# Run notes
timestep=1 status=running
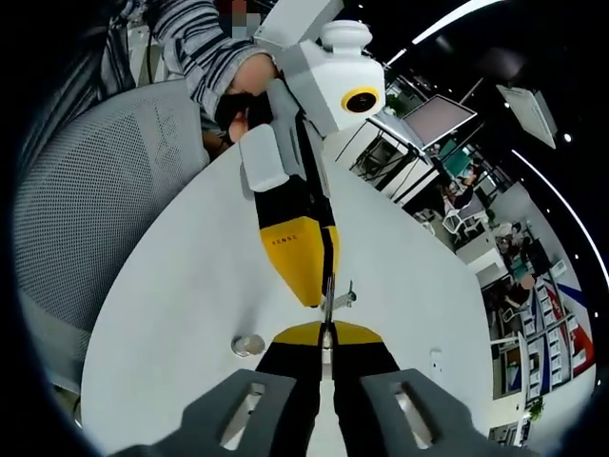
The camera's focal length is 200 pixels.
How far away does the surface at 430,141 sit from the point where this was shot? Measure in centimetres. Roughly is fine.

51 cm

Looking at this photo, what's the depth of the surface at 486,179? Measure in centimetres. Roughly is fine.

383 cm

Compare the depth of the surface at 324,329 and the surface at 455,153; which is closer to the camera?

The surface at 324,329

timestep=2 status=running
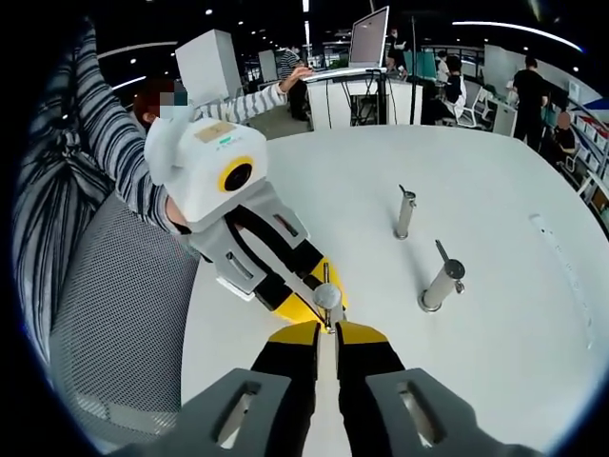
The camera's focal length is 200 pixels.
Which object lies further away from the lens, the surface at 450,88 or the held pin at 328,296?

The surface at 450,88

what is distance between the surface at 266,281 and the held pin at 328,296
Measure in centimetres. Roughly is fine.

5 cm

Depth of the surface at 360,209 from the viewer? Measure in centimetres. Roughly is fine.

28 cm

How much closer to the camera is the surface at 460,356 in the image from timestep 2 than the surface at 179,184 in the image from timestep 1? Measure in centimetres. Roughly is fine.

13 cm

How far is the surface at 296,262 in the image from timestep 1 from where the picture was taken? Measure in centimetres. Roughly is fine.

10 cm

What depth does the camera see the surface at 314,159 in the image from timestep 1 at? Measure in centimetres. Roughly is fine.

14 cm

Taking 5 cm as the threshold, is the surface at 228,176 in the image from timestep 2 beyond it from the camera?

Yes

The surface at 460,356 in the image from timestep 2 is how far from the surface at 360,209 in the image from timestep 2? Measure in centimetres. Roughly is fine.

22 cm

